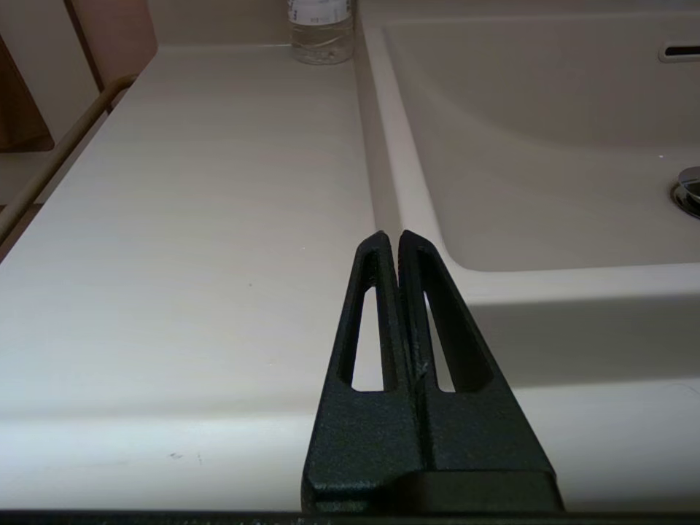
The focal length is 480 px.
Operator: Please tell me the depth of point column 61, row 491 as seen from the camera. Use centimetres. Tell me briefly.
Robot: Roughly 17.4 centimeters.
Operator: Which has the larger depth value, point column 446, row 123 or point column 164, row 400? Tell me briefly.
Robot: Point column 446, row 123, by depth.
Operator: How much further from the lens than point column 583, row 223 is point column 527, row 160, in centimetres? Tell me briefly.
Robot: About 6.6 centimeters further away.
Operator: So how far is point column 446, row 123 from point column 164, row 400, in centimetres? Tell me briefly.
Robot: ~34.9 centimeters
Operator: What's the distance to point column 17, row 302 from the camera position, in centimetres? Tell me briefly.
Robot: Looks like 24.7 centimeters.
